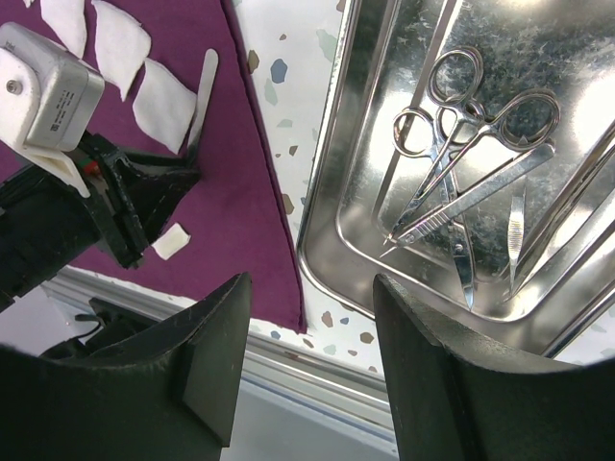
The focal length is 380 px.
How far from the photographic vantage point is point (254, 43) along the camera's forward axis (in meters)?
0.240

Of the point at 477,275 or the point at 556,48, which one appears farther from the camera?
the point at 477,275

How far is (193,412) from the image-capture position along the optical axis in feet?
0.263

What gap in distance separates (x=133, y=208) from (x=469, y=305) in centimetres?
23.1

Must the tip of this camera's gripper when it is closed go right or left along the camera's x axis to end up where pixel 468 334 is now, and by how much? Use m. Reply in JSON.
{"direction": "right", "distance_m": 0.037}

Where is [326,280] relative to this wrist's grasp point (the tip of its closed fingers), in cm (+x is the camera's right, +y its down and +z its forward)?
(0.9, 1.3, 11.4)

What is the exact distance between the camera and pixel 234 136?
11.19 inches

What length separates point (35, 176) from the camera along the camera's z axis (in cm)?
21.6

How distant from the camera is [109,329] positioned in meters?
0.558

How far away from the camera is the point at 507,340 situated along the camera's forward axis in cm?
24.3

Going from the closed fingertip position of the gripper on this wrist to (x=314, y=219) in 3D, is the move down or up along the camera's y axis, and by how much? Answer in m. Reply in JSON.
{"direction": "up", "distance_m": 0.029}

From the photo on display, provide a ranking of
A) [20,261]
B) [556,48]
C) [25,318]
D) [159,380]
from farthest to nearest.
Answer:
[25,318] > [20,261] > [556,48] > [159,380]

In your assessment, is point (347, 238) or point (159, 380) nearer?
point (159, 380)

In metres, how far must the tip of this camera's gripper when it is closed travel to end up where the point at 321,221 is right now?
0.117

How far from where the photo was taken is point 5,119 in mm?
159

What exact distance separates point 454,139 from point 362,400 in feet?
0.965

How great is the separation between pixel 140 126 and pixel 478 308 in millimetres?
306

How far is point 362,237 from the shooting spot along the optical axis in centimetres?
27.8

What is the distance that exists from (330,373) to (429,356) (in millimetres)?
341

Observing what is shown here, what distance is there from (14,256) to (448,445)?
0.755 feet

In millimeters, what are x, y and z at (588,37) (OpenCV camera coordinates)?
(116, -84, 158)

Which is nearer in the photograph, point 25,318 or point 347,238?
point 347,238

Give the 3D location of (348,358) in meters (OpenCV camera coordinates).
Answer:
(0.032, 0.119, 0.367)

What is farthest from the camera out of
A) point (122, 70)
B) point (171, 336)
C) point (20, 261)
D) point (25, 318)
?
point (25, 318)

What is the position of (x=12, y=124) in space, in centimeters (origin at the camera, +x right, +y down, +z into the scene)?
(-12.9, -4.8, 15.9)

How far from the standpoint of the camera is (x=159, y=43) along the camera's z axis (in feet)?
0.891

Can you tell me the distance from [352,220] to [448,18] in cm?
13.8
